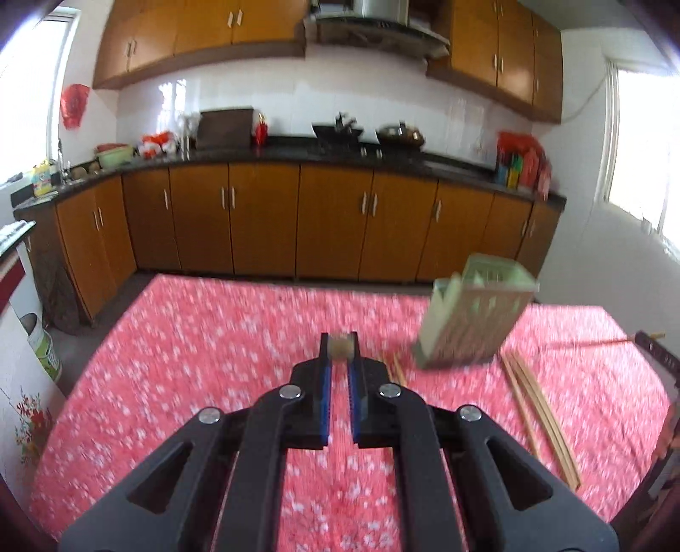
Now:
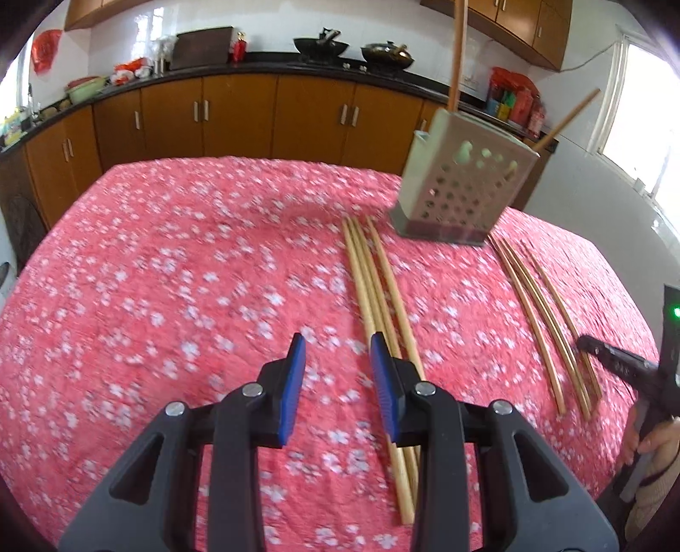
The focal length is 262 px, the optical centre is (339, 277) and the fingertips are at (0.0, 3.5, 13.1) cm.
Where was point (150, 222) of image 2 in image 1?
[210, 358]
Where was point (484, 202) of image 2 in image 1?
[492, 332]
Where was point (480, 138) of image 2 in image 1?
[488, 292]
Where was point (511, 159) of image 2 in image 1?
[515, 299]
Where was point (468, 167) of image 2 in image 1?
[478, 314]
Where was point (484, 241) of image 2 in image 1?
[492, 359]
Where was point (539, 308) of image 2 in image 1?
[536, 410]
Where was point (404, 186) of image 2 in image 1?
[425, 325]
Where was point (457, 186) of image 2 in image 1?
[468, 330]
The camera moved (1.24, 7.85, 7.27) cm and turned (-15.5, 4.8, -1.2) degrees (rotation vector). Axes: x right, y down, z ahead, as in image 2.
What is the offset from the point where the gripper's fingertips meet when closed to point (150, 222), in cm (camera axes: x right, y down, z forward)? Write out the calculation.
Same point in image 1: (210, 358)
Lens distortion: too large to triangulate
Depth ≈ 22.1 cm
Right of the camera ≈ -20.1 cm
Down from the camera ≈ -5.8 cm
From the fingertips = (right, down, depth) - fingertips = (-20.1, -5.8, 22.1) - (0.0, 3.5, 13.1) = (-20.1, -9.3, 9.0) cm
Between the fingers? no
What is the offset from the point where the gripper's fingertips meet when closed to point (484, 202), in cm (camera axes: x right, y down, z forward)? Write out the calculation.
Same point in image 1: (492, 332)
Lens distortion: too large to triangulate
Depth ≈ 25.0 cm
Right of the camera ≈ 16.2 cm
Down from the camera ≈ -8.3 cm
From the fingertips = (right, down, depth) - fingertips = (16.2, -8.3, 25.0) - (0.0, 3.5, 13.1) = (16.2, -11.8, 11.9) cm
Between the fingers? no
